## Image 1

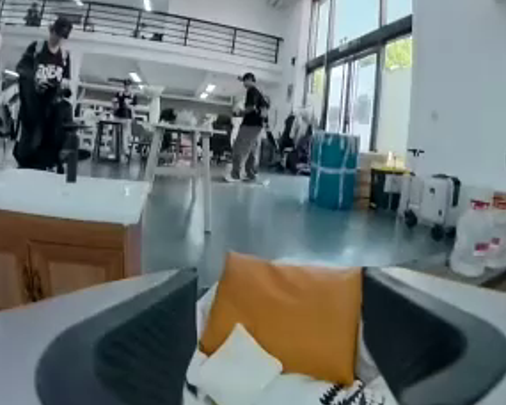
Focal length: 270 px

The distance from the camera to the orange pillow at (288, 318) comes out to 0.90 m.
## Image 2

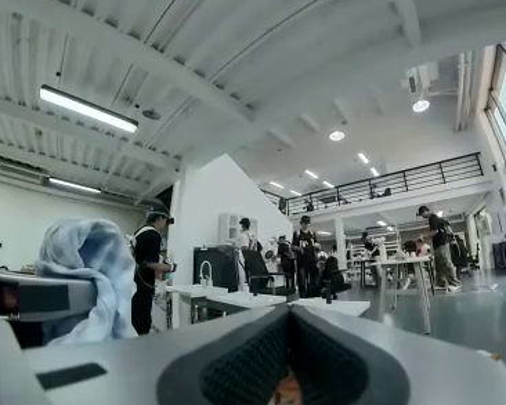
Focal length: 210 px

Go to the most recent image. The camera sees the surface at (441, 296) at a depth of 2.56 m.
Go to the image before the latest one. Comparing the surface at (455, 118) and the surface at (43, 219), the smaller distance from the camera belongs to the surface at (43, 219).
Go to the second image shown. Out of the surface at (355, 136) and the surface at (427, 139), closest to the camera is the surface at (427, 139).
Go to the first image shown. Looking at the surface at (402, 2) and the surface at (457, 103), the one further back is the surface at (402, 2).
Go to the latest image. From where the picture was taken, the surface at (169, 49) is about 1.72 m away.
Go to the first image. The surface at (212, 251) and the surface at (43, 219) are 1.15 m apart.
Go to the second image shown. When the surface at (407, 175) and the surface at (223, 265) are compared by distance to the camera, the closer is the surface at (223, 265).
